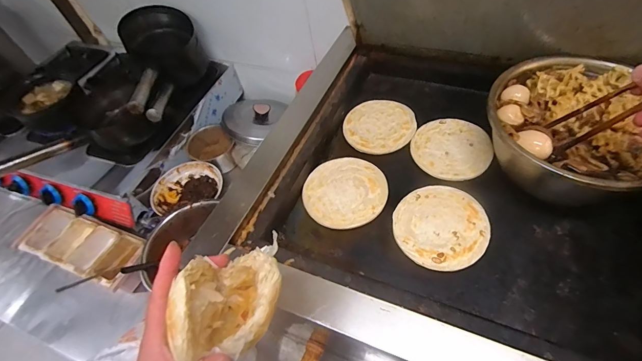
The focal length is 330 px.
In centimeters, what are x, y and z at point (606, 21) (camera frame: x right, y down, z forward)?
(39.5, -22.1, 42.4)

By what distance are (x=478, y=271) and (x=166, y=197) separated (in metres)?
0.765

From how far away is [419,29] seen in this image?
566mm

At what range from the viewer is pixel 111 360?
54.3 centimetres

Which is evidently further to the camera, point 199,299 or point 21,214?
point 21,214

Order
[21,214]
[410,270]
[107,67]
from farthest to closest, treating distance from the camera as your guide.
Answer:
[107,67] > [21,214] > [410,270]

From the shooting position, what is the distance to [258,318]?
0.289m

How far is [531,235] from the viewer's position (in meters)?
0.450

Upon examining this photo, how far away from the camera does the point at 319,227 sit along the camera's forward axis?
514 millimetres

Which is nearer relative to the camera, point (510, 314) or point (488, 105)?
point (510, 314)

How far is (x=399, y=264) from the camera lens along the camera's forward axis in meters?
0.453

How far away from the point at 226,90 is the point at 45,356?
128.2cm

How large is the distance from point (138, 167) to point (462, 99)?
29.43 inches

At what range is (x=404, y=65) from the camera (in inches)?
26.82

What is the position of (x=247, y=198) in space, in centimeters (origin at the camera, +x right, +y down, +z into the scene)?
(-10.6, 2.7, 49.9)

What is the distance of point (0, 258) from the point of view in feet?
2.811

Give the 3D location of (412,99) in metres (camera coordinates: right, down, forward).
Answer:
(0.185, -0.162, 0.647)

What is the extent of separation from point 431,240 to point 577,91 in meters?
0.306

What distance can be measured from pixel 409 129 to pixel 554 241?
0.287 m

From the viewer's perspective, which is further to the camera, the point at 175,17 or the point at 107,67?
the point at 107,67

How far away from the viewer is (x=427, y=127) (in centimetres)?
58.6

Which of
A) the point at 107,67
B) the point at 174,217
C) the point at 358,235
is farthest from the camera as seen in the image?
the point at 107,67

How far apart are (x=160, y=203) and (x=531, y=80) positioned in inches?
33.12
